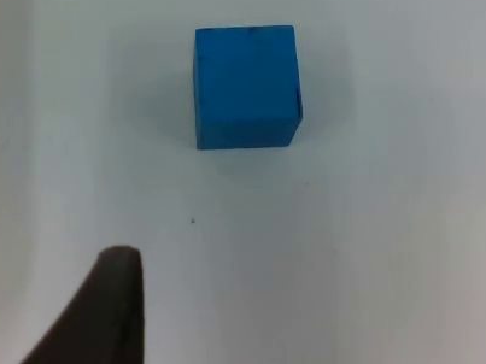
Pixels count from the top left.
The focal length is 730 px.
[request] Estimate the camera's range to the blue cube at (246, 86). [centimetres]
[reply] Approx. 35.2 centimetres
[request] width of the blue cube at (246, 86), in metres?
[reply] Approx. 0.050 metres
